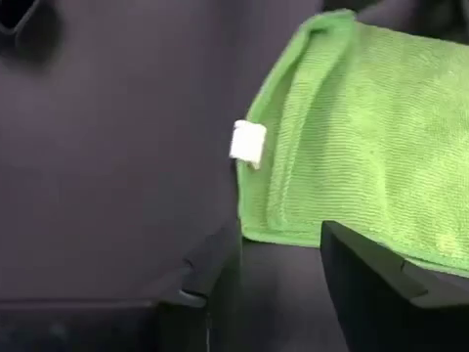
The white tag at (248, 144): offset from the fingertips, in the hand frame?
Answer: left by 0.013 m, up by 0.010 m and forward by 0.081 m
